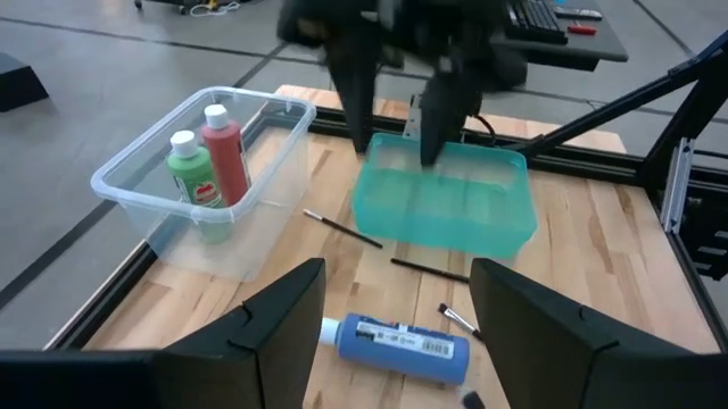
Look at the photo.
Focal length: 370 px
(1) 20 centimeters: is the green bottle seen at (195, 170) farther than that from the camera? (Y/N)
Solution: Y
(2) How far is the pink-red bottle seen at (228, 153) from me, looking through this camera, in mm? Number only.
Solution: 484
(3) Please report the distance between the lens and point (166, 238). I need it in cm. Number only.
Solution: 44.6
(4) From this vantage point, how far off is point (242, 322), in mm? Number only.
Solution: 66
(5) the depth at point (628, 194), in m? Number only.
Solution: 0.636
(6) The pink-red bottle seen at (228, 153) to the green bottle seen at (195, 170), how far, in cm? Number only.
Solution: 5.5
